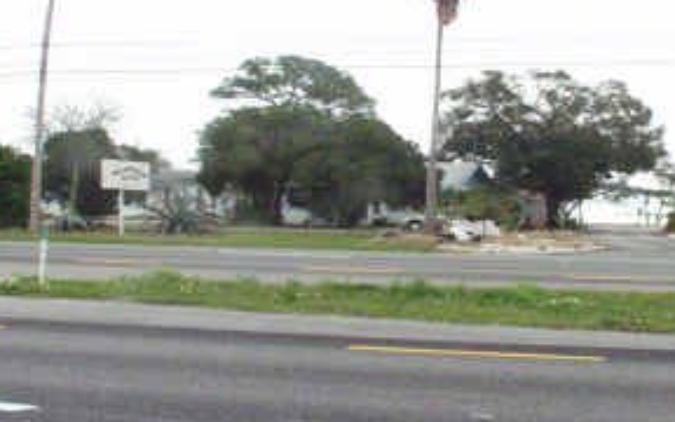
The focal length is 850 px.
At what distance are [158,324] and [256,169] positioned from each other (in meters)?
44.6

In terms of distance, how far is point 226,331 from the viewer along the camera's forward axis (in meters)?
10.9

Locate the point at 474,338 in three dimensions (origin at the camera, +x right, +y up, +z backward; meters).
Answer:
(1.67, -1.55, -10.29)

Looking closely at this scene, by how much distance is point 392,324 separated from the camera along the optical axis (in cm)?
1150

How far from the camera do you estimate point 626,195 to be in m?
72.2

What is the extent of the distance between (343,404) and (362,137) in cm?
4803

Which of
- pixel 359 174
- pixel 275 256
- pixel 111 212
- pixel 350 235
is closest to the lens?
pixel 275 256

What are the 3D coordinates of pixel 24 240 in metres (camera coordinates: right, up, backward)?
(-11.35, -1.05, -32.40)

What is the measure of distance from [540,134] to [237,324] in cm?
5598

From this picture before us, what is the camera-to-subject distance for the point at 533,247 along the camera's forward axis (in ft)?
113

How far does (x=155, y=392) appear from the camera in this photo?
7215mm

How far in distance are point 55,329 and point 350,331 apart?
11.9 feet

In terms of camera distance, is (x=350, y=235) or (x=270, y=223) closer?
(x=350, y=235)

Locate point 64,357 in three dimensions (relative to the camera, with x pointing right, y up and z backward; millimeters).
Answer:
(-2708, -1460, -8866)

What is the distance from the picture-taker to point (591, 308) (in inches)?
507

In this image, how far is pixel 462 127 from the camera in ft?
217

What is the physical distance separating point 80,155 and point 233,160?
9.14 metres

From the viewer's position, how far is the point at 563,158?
62.7 metres

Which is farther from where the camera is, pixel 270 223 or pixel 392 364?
pixel 270 223

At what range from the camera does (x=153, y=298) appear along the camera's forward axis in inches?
554

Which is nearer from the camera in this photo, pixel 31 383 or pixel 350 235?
pixel 31 383

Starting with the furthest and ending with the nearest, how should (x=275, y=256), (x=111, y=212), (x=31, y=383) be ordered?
(x=111, y=212)
(x=275, y=256)
(x=31, y=383)

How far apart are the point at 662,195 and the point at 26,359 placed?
71204 mm
